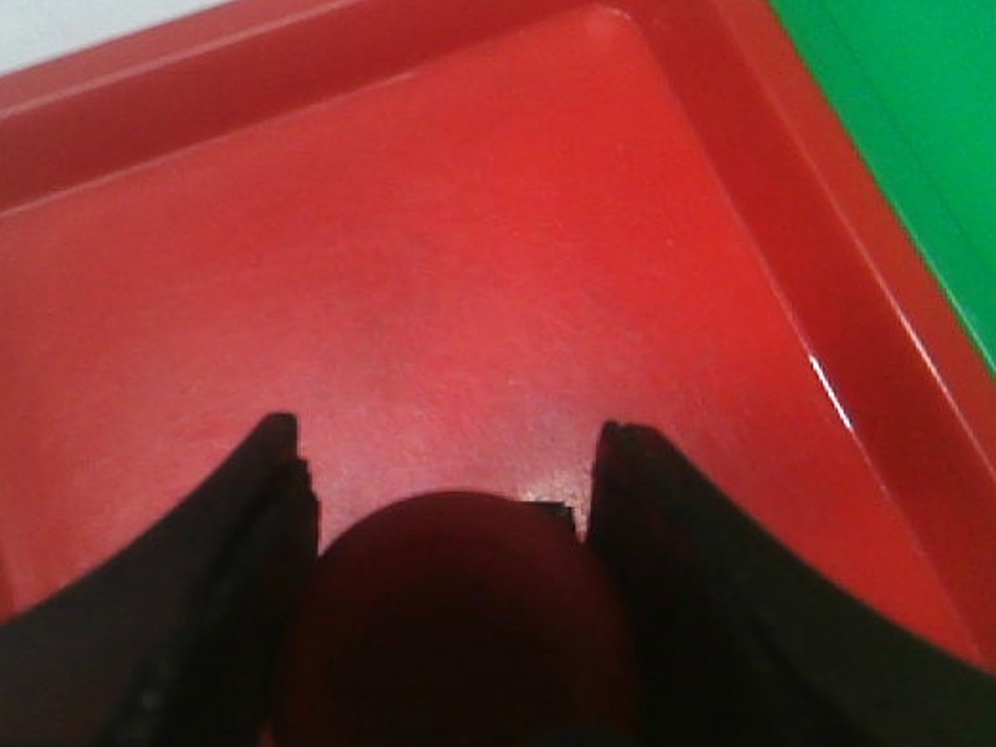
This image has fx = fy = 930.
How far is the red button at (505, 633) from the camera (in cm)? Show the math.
Actual span ≈ 3.6 cm
Endpoints: (292, 633), (625, 633)
Span in pixels = 625 - 292 = 333 px
Distance = focal length × actual span / span in pixels = 930 × 3.6 / 333 = 10.1 cm
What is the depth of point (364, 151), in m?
0.27
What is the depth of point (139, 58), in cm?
25.0
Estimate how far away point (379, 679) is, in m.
0.10
